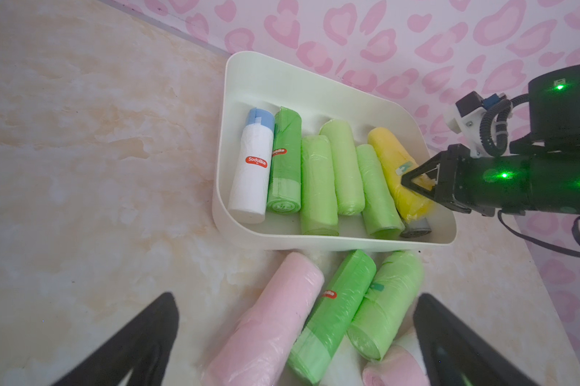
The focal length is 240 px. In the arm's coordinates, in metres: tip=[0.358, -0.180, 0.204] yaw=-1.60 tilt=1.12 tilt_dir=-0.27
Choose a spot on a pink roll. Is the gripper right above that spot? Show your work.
Pink roll: pixel (248, 362)
Where the gripper would land: (207, 329)
Offset right in the image ≈ 0.031 m
Offset up in the image ≈ -0.024 m
Image right, in the arm's axes = (cos(yaw), sin(yaw)) = (cos(-1.60), sin(-1.60)) = (-0.029, -1.000)
Image up, in the arm's axes = (-sin(yaw), cos(yaw)) = (1.000, -0.029)
Move = offset right × image right + offset up × image up = 0.031 × (-0.029, -1.000) + (-0.024) × (1.000, -0.029) = (-0.025, -0.030) m
New position = tip + move = (0.358, -0.180) + (-0.025, -0.030) = (0.333, -0.210) m
Distance to move = √((-0.025)² + (-0.030)²) = 0.039 m
Lined up (within 0.02 m)? 0.039 ≥ 0.02, so no
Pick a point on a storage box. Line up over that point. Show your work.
Storage box: pixel (265, 84)
Where the gripper would land: (207, 329)
Offset right in the image ≈ 0.020 m
Offset up in the image ≈ 0.314 m
Image right, in the arm's axes = (cos(yaw), sin(yaw)) = (cos(-1.60), sin(-1.60)) = (-0.029, -1.000)
Image up, in the arm's axes = (-sin(yaw), cos(yaw)) = (1.000, -0.029)
Move = offset right × image right + offset up × image up = 0.020 × (-0.029, -1.000) + 0.314 × (1.000, -0.029) = (0.313, -0.029) m
New position = tip + move = (0.358, -0.180) + (0.313, -0.029) = (0.671, -0.209) m
Distance to move = √(0.313² + (-0.029)²) = 0.314 m
Lined up to begin with (within 0.02 m)? 0.314 ≥ 0.02, so no
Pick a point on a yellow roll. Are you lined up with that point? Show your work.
Yellow roll: pixel (412, 204)
Where the gripper would land: (207, 329)
Offset right in the image ≈ 0.244 m
Offset up in the image ≈ 0.145 m
Image right, in the arm's axes = (cos(yaw), sin(yaw)) = (cos(-1.60), sin(-1.60)) = (-0.029, -1.000)
Image up, in the arm's axes = (-sin(yaw), cos(yaw)) = (1.000, -0.029)
Move = offset right × image right + offset up × image up = 0.244 × (-0.029, -1.000) + 0.145 × (1.000, -0.029) = (0.138, -0.248) m
New position = tip + move = (0.358, -0.180) + (0.138, -0.248) = (0.496, -0.428) m
Distance to move = √(0.138² + (-0.248)²) = 0.284 m
Lined up (within 0.02 m)? 0.284 ≥ 0.02, so no
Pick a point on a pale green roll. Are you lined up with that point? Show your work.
Pale green roll: pixel (335, 129)
Where the gripper would land: (207, 329)
Offset right in the image ≈ 0.140 m
Offset up in the image ≈ 0.258 m
Image right, in the arm's axes = (cos(yaw), sin(yaw)) = (cos(-1.60), sin(-1.60)) = (-0.029, -1.000)
Image up, in the arm's axes = (-sin(yaw), cos(yaw)) = (1.000, -0.029)
Move = offset right × image right + offset up × image up = 0.140 × (-0.029, -1.000) + 0.258 × (1.000, -0.029) = (0.254, -0.147) m
New position = tip + move = (0.358, -0.180) + (0.254, -0.147) = (0.612, -0.327) m
Distance to move = √(0.254² + (-0.147)²) = 0.293 m
Lined up (within 0.02 m)? 0.293 ≥ 0.02, so no
